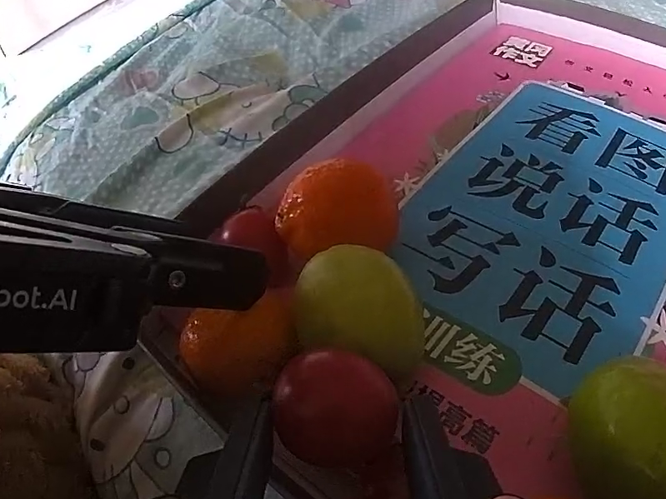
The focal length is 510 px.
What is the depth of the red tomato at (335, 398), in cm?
12.2
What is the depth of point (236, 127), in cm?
27.3
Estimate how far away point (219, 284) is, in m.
0.137
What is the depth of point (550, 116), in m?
0.238
